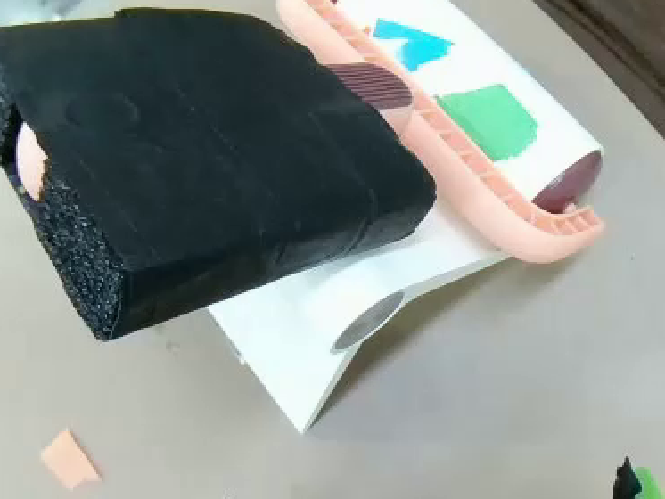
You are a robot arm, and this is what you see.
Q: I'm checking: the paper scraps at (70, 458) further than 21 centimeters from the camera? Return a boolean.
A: true
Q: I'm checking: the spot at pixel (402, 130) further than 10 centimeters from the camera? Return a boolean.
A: true
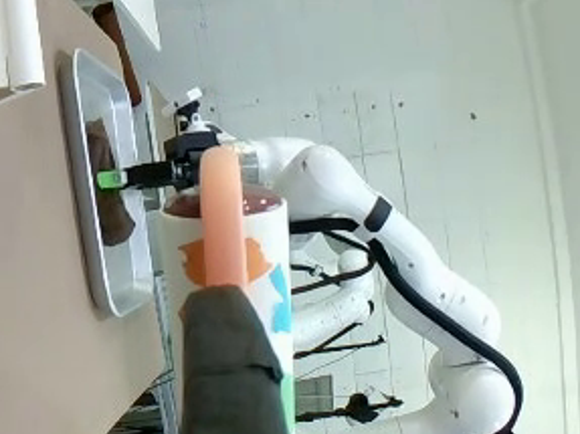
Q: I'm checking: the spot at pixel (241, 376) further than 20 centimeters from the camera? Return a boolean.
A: false
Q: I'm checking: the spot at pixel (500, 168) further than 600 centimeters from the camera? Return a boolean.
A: false
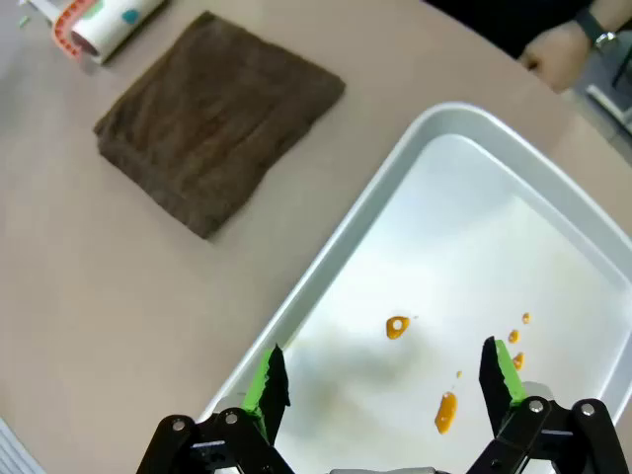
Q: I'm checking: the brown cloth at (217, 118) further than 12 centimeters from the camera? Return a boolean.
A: true
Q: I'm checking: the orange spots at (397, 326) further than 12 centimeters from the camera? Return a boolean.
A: true
